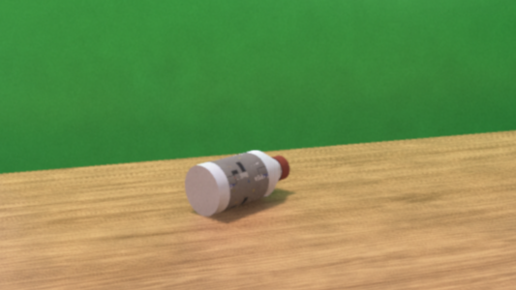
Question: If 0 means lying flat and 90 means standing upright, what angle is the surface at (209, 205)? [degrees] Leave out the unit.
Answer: 90

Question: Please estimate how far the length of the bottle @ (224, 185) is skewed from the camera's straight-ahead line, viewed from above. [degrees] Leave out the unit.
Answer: 43

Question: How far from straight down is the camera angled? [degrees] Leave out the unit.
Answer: 78

